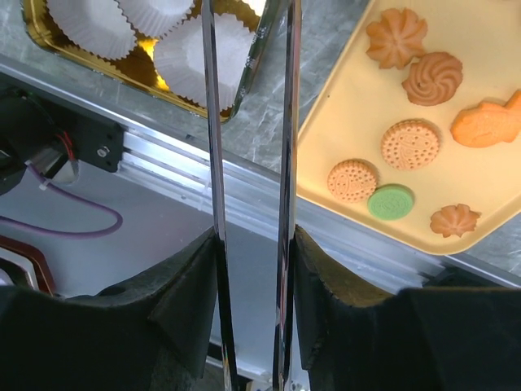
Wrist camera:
Query: Reading the picture like a line of English text, which of the orange fish cookie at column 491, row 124 or the green disc would you reach last?
Result: the orange fish cookie
Query: Which side of the green disc, right or left in the camera view, faces away from the orange fish cookie?
Result: left
